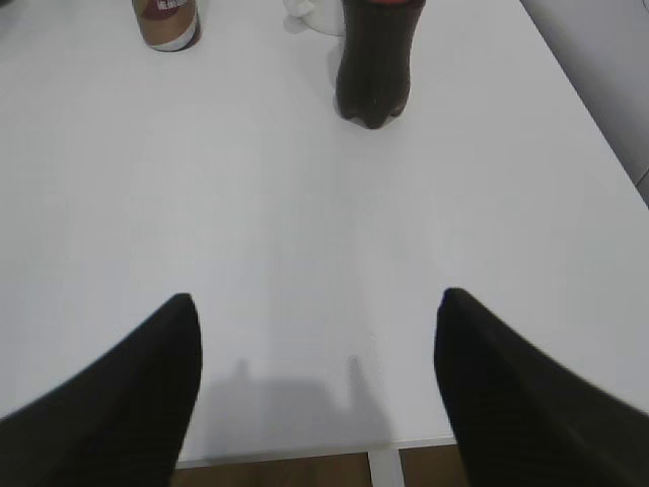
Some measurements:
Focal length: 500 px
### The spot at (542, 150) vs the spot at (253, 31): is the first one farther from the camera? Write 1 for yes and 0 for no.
0

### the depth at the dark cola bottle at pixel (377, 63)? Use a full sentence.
The distance between the lens and the dark cola bottle at pixel (377, 63) is 35.6 centimetres.

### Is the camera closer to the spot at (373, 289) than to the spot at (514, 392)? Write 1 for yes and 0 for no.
0

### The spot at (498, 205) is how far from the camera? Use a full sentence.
The depth at the spot at (498, 205) is 35.8 centimetres.

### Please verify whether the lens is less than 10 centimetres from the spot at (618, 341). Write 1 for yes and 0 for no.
0

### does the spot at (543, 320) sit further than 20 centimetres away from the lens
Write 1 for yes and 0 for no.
1

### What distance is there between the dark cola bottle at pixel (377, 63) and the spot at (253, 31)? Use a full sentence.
The distance from the dark cola bottle at pixel (377, 63) to the spot at (253, 31) is 17.8 centimetres.

